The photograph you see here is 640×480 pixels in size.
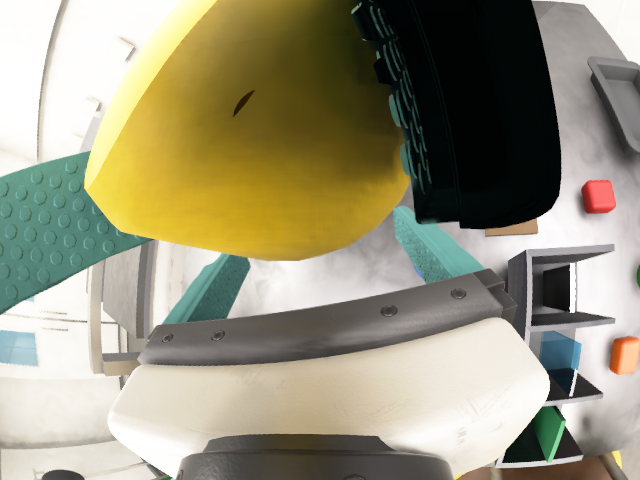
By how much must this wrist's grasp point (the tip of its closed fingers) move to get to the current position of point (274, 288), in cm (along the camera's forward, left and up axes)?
(35.7, 9.6, -10.4)

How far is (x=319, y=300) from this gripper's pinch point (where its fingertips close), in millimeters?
319

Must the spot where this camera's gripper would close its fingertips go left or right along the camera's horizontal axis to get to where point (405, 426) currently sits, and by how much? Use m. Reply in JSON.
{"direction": "right", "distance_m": 0.016}

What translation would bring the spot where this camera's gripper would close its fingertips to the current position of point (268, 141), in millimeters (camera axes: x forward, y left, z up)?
(-166, 3, 7)

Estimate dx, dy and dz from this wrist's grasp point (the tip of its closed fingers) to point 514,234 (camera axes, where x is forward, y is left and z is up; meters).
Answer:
(0.134, -0.297, 0.007)

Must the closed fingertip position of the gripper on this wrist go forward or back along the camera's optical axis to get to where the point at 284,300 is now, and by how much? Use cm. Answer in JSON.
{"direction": "forward", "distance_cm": 33.8}

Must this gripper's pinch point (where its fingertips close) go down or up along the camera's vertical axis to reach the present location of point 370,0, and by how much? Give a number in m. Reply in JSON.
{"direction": "up", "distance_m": 0.020}

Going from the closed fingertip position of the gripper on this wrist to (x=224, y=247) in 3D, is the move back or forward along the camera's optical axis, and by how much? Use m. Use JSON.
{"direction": "back", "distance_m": 0.150}

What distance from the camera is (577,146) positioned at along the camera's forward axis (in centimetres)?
27.0

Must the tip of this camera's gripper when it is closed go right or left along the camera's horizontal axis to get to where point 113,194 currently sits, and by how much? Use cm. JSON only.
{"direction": "left", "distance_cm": 2.0}

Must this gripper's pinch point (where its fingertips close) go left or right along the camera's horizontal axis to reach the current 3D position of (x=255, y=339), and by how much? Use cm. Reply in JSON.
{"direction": "left", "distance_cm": 1.7}

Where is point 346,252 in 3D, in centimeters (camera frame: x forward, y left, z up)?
(47.2, -4.8, -2.3)

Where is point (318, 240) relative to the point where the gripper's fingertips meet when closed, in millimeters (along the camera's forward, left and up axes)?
(-146, -1, -1)

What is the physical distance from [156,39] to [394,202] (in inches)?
1.90

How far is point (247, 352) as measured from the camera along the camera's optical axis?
0.062 m

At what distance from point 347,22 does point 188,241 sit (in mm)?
31

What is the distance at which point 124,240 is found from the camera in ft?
0.153

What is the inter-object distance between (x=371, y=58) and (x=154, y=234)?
0.104 ft

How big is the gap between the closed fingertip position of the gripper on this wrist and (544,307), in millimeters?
353

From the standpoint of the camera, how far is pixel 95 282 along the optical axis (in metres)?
0.456
